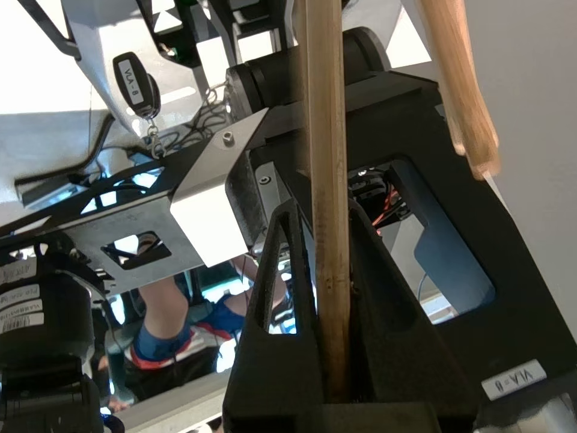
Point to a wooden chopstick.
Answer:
(327, 228)

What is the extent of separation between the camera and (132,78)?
1.180 feet

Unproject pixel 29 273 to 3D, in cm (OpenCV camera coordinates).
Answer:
(-23.1, 5.1, 33.7)

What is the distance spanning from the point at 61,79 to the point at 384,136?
2.993ft

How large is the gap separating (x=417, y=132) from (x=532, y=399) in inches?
8.39

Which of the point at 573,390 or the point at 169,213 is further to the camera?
the point at 169,213

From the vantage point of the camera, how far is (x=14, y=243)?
327 mm

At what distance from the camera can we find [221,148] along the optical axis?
0.354 meters

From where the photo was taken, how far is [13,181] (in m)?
1.222

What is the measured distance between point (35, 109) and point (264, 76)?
0.861 meters

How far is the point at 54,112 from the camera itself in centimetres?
102.5

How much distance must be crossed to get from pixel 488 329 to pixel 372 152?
165mm

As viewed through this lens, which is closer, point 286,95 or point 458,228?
point 458,228

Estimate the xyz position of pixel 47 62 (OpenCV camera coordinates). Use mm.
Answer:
(-558, -355, 881)

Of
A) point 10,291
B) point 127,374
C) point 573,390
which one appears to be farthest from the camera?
point 127,374

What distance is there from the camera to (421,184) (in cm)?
32.5

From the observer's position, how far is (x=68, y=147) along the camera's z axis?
1.170 meters

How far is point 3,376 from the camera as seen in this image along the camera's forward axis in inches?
12.26
